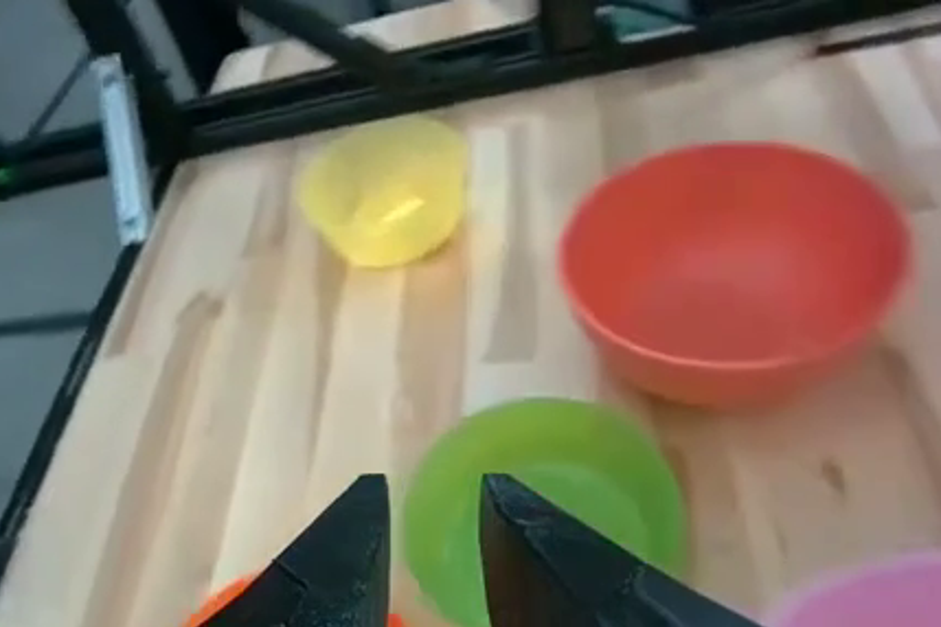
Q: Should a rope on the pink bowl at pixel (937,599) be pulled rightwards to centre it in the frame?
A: no
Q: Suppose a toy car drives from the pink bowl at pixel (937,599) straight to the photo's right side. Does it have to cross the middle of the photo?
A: no
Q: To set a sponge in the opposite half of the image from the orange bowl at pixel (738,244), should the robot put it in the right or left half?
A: left
